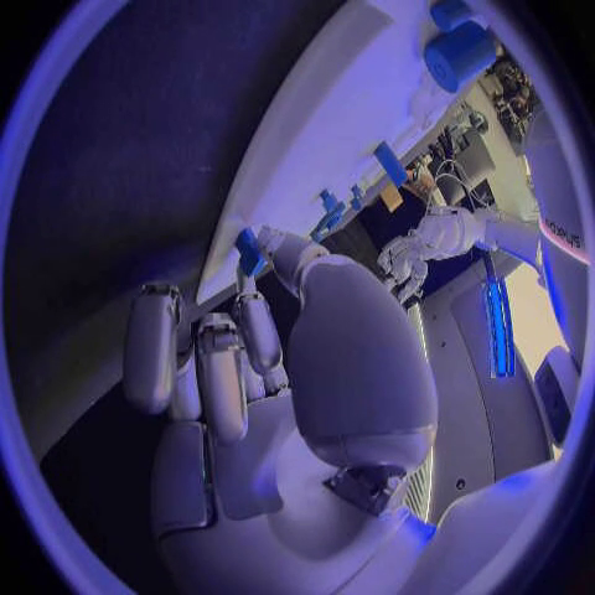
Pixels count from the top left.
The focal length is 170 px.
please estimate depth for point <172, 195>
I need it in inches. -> Approx. 2.3 inches.
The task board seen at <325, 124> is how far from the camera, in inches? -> Approx. 2.4 inches.
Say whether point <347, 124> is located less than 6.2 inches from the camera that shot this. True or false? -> True.
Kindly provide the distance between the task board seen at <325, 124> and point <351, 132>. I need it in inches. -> Approx. 1.1 inches.
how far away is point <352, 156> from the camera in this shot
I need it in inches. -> Approx. 4.4 inches.
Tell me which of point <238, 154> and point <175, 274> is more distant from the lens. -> Point <175, 274>.
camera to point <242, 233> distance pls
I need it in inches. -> Approx. 4.6 inches.
